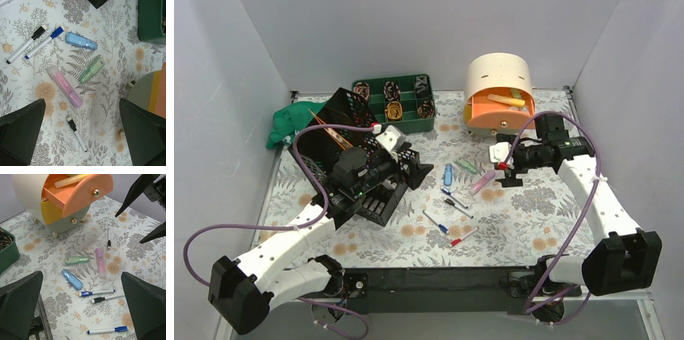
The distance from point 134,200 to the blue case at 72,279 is 54 cm.
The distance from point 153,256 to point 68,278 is 33 cm.
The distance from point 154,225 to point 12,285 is 67 cm.
